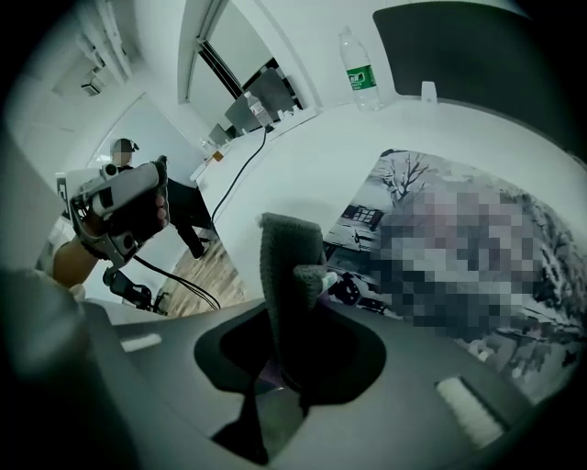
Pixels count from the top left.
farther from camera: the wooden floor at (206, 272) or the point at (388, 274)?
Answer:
The wooden floor at (206, 272)
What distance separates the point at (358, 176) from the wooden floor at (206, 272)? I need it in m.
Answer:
About 1.97 meters
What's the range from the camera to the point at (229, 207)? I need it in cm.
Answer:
About 34 centimeters
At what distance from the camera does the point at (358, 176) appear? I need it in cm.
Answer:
About 18 centimeters
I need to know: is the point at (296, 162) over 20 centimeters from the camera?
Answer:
Yep
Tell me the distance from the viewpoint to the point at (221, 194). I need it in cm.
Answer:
About 44 centimeters
